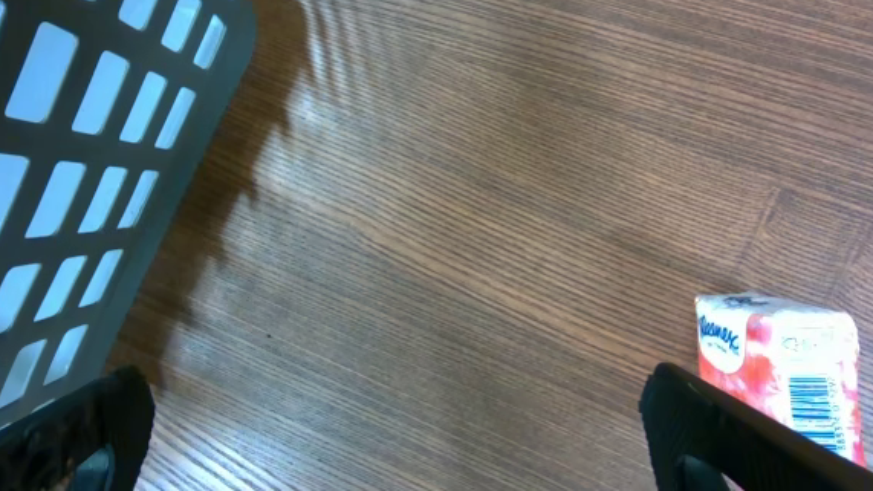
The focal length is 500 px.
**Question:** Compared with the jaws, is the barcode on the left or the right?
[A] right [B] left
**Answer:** A

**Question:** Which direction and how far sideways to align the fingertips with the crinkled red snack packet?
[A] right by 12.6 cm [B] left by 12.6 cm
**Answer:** A

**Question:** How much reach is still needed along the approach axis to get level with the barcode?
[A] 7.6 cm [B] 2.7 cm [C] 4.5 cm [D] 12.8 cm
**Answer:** C

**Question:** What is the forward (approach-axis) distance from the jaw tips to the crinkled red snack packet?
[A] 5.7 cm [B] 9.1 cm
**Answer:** A

